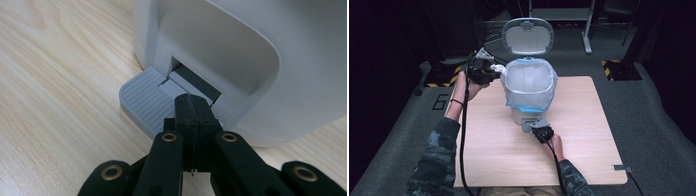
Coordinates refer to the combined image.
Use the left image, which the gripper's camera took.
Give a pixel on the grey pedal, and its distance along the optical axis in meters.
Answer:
(147,104), 0.116 meters

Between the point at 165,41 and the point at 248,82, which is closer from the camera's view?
the point at 248,82

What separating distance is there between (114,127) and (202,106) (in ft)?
0.193

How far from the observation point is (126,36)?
0.171 meters

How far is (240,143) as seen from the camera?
0.065 meters

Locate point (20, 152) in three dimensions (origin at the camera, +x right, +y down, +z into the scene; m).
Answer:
(-0.081, 0.029, 0.094)

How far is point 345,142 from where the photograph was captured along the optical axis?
0.487 ft

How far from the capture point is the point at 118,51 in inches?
6.16

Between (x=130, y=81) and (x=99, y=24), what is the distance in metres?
0.089

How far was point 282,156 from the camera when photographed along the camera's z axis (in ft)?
0.415

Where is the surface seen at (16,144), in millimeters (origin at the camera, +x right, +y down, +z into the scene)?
(-85, 25, 95)

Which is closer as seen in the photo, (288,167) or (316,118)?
(288,167)

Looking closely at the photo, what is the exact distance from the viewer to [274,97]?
0.258 feet

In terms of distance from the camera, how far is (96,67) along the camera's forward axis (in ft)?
0.460

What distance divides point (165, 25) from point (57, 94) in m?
0.085

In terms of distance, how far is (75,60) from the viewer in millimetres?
139

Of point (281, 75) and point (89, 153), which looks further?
point (89, 153)

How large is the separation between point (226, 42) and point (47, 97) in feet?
0.377
